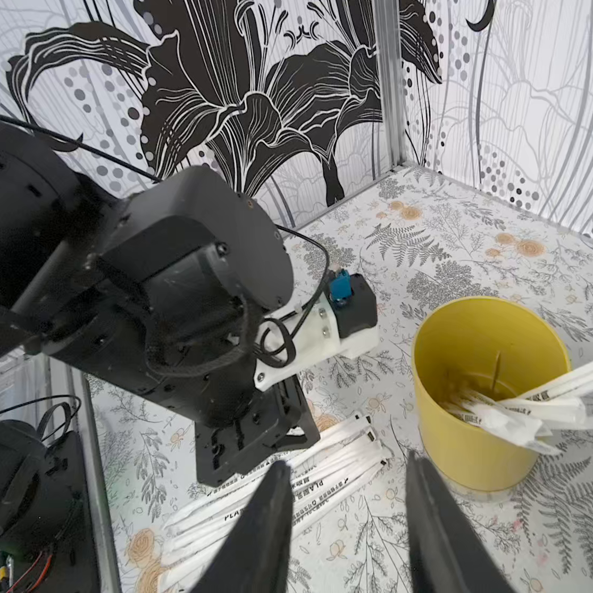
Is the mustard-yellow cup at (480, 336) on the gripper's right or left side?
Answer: Aligning the TCP with the mustard-yellow cup at (480, 336) requires a shift to the right.
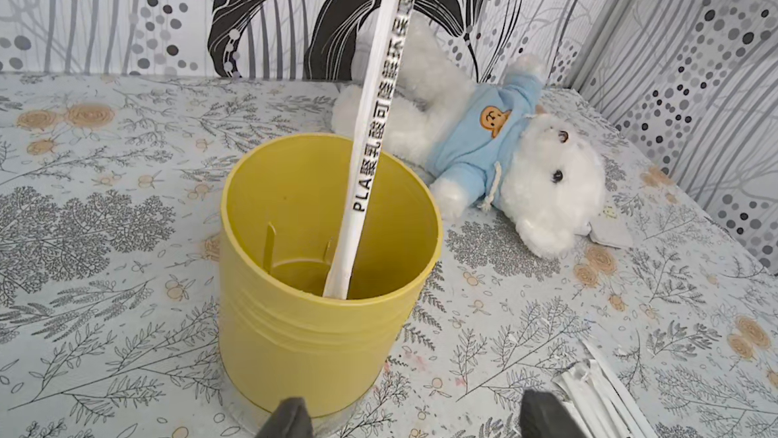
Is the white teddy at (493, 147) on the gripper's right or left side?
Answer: Aligning the TCP with the white teddy at (493, 147) requires a shift to the right.
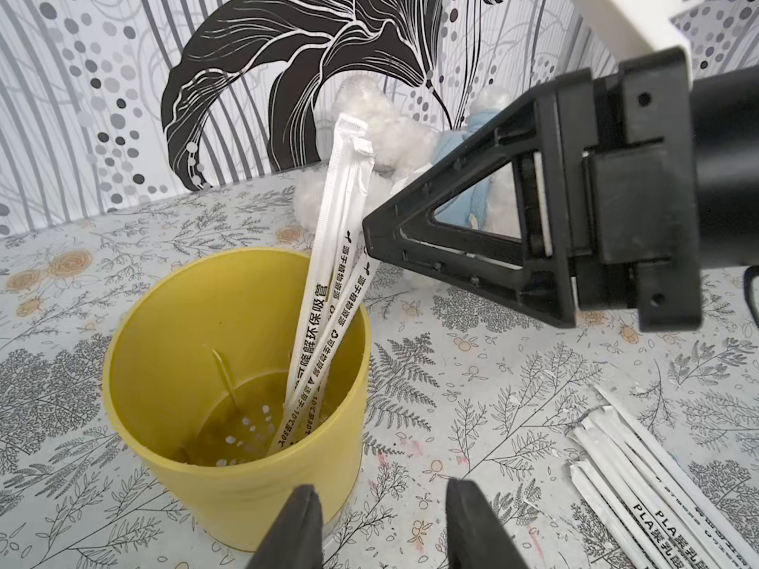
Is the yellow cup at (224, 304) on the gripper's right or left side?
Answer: Aligning the TCP with the yellow cup at (224, 304) requires a shift to the left.
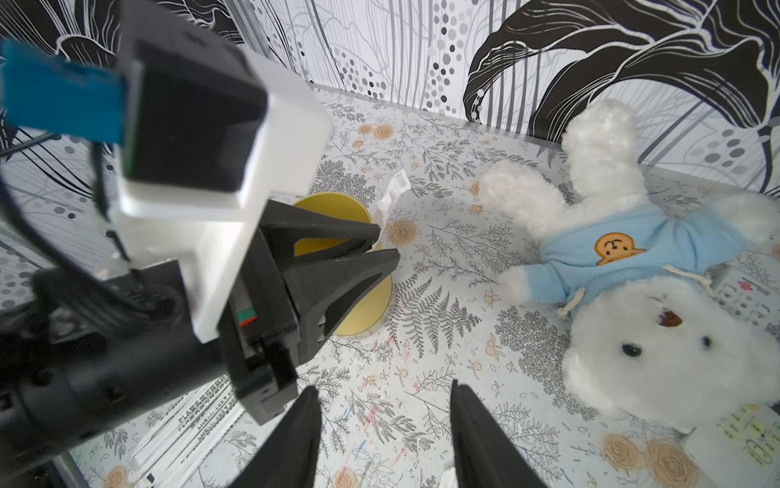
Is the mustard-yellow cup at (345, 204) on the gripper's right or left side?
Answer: Aligning the TCP with the mustard-yellow cup at (345, 204) requires a shift to the left.
